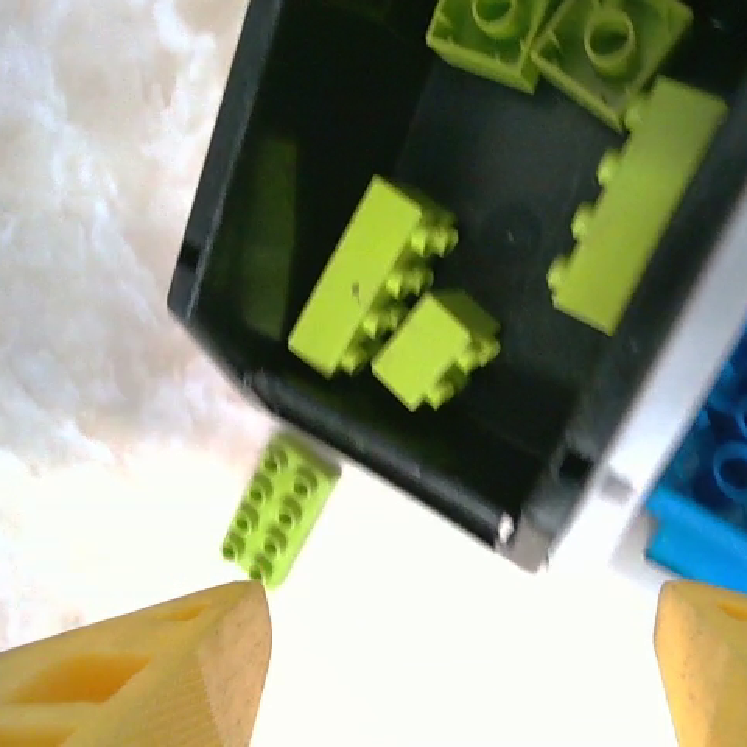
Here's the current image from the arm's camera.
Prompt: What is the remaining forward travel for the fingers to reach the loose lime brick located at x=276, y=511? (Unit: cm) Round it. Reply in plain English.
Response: The fingertips would draw level with the loose lime brick located at x=276, y=511 after a forward move of 13 cm.

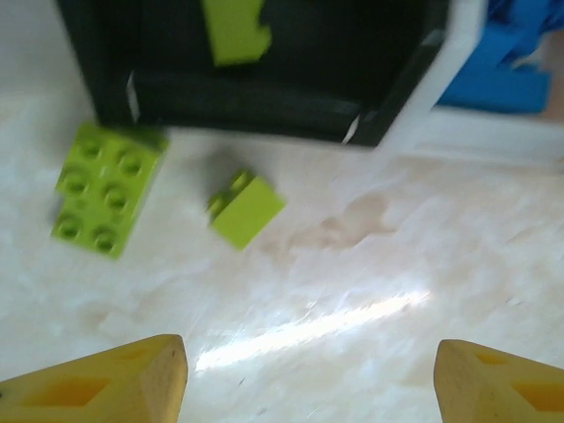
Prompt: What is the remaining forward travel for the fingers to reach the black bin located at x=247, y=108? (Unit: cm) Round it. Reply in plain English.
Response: The fingertips would draw level with the black bin located at x=247, y=108 after a forward move of 9 cm.

